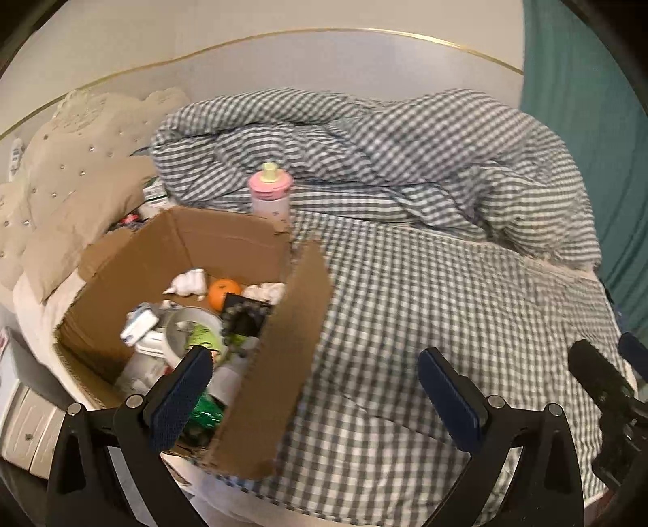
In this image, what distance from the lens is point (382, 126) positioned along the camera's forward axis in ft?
1.327

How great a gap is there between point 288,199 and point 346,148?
0.161 meters

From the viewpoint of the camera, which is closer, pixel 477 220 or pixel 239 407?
pixel 239 407

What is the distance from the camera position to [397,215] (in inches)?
20.91

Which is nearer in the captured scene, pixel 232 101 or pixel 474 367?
pixel 474 367

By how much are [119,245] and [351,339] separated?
1.191ft

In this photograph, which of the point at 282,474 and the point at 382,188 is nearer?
the point at 282,474

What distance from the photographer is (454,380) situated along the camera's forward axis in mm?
77

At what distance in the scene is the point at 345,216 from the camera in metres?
0.550

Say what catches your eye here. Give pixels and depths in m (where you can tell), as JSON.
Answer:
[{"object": "white figurine", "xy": [186, 283], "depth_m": 0.367}, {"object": "bead bracelet", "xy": [244, 321]}, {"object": "checked sheet", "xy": [425, 292], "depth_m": 0.404}, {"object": "cardboard box", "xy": [233, 247], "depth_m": 0.361}, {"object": "round tin", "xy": [193, 331], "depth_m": 0.305}]

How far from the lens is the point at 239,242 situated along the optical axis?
35.0 centimetres

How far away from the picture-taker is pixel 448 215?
1.563 ft

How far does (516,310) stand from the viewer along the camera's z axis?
1.190 feet

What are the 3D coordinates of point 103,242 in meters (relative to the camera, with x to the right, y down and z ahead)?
(-0.296, -0.049, 0.253)

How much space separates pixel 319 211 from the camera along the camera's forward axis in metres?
0.553

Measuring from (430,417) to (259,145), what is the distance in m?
0.612

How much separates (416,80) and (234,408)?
1410 millimetres

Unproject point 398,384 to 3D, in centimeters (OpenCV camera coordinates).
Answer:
(11.0, 14.1, 29.4)
